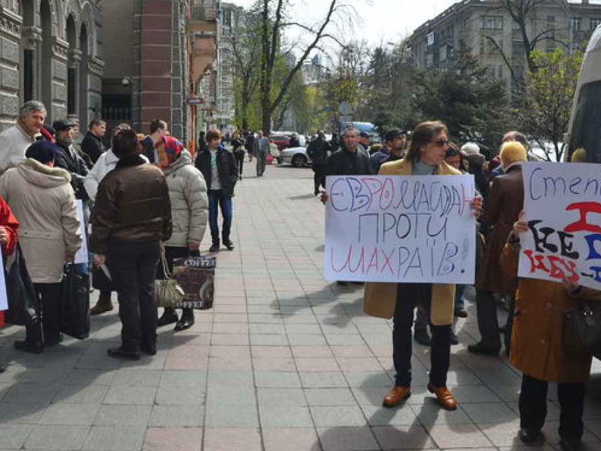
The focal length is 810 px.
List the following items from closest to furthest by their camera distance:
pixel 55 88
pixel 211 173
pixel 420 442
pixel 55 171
pixel 420 442 → pixel 55 171 → pixel 211 173 → pixel 55 88

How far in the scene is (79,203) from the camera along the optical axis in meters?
7.13

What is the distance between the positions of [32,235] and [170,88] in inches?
739

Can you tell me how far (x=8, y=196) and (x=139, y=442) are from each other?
2564mm

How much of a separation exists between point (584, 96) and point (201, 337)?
3.85 metres

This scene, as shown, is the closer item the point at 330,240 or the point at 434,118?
the point at 330,240

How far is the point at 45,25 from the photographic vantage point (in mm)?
16211

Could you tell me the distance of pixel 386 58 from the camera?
231 feet

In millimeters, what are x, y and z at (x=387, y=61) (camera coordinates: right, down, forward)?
(7513, -14244, 70480)

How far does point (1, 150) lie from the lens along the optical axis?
745cm

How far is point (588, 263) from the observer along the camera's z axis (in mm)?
4524

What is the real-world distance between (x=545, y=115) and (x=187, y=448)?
664 inches

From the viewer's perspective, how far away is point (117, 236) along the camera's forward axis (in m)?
6.50

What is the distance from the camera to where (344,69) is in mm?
64646

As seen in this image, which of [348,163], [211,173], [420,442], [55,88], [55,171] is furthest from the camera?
[55,88]

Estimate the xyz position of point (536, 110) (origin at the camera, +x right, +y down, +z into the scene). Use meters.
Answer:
(5.87, -2.86, 20.39)

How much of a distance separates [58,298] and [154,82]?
18417mm

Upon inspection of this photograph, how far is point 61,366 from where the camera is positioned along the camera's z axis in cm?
644

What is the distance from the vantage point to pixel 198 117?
5113cm

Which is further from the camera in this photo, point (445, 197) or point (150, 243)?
point (150, 243)

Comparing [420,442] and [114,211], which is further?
[114,211]

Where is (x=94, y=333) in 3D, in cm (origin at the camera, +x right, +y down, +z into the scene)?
(-191, 100, 752)

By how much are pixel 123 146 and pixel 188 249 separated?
141 cm
